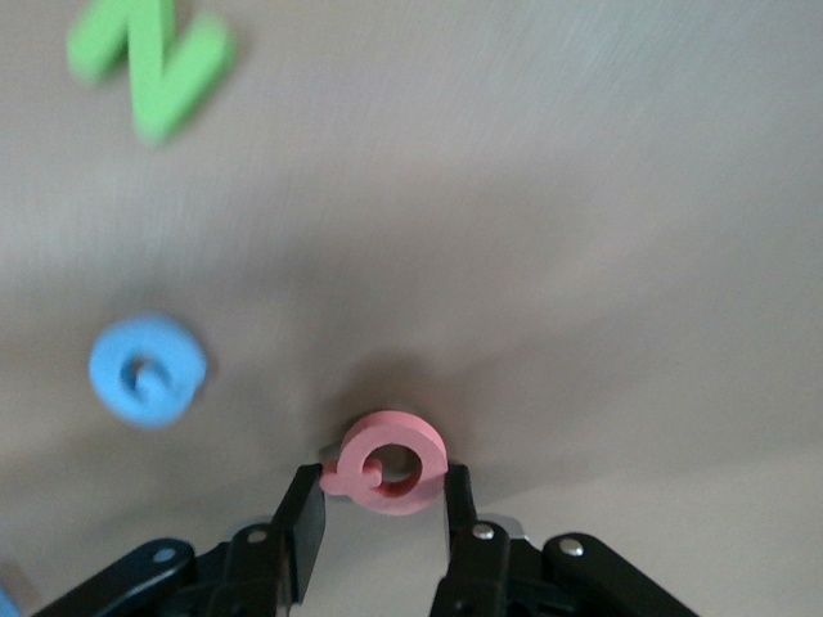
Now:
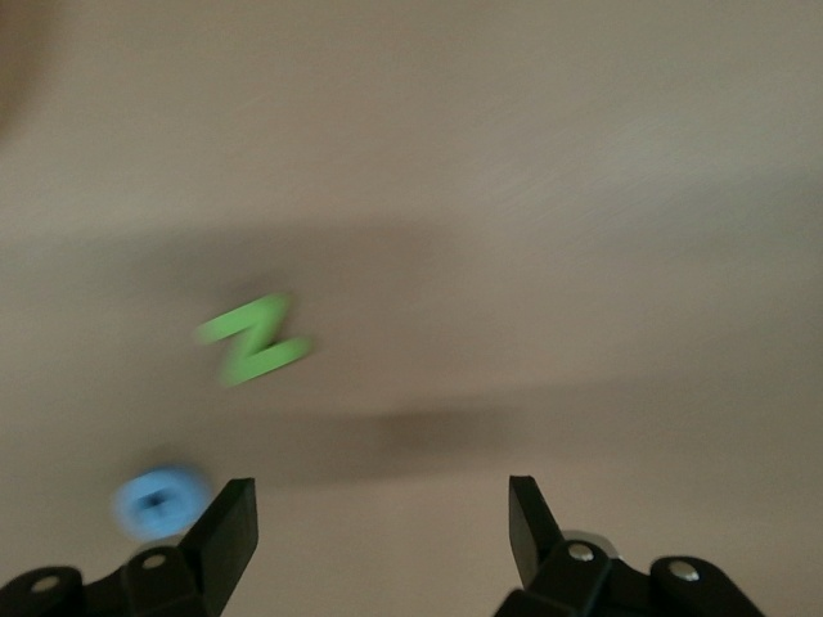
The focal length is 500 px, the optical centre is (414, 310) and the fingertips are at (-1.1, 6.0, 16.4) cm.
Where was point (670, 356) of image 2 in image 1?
out of view
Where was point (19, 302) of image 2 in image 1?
out of view
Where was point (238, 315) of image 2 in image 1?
[105, 7]
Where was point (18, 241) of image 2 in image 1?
out of view
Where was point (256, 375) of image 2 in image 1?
[183, 108]
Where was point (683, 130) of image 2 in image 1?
out of view
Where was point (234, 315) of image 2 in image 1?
[101, 8]
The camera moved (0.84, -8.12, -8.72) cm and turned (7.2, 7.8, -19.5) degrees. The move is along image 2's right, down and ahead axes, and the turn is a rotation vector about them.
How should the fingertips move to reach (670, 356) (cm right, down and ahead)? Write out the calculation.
Match in image 1: out of view, so can't triangulate
Depth by eye ≈ 21.2 cm
Right of the camera ≈ 11.0 cm
Down from the camera ≈ 2.0 cm
Offset = (right, down, depth) − fingertips = (11.0, 2.0, 21.2) − (-1.1, 6.0, 16.4) = (12.1, -4.0, 4.8) cm
Between the fingers? no
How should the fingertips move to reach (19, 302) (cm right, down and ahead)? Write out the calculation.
Match in image 1: out of view, so can't triangulate
Depth by eye ≈ 21.4 cm
Right of the camera ≈ -17.1 cm
Down from the camera ≈ -0.3 cm
Offset = (right, down, depth) − fingertips = (-17.1, -0.3, 21.4) − (-1.1, 6.0, 16.4) = (-16.0, -6.3, 5.0) cm
Between the fingers? no
